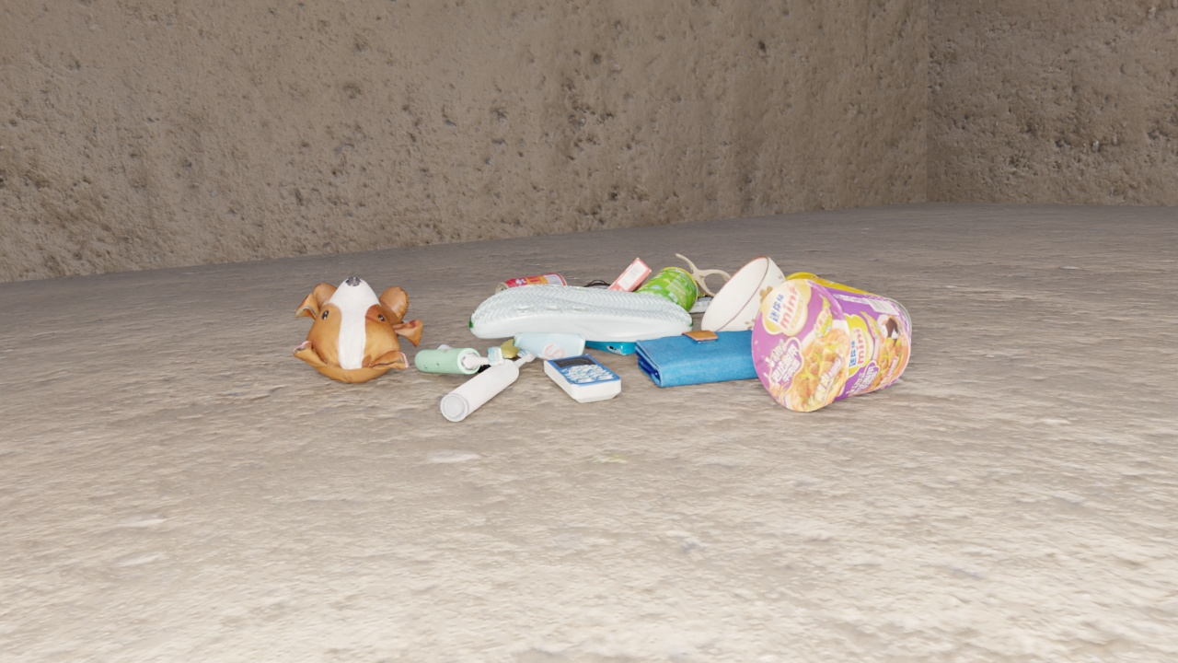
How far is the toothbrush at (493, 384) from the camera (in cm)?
84.6
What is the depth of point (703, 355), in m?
0.836
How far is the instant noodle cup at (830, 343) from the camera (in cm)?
72.9
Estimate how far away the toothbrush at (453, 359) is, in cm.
85.7
